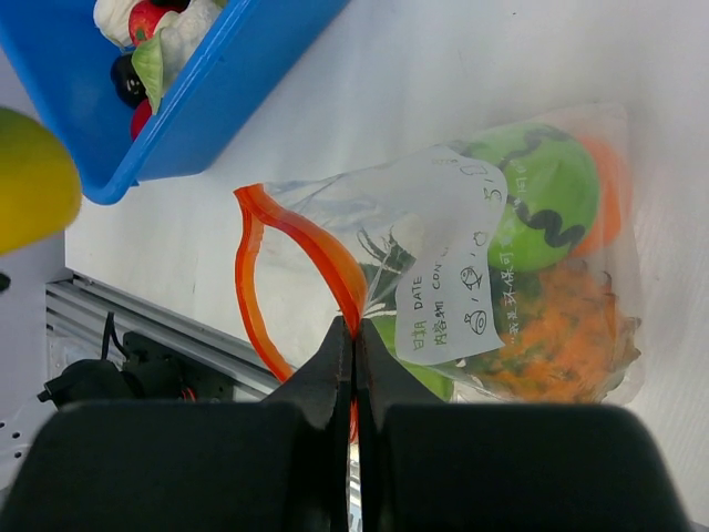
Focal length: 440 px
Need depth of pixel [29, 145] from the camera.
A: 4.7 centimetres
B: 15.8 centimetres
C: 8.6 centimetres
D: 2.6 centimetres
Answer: B: 15.8 centimetres
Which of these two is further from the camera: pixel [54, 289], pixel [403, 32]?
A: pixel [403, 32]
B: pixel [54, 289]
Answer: B: pixel [54, 289]
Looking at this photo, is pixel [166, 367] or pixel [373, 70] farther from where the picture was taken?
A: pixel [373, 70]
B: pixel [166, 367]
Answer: B: pixel [166, 367]
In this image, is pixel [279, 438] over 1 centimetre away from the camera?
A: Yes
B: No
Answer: A: Yes
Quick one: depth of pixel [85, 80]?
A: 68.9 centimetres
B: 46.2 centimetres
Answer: B: 46.2 centimetres
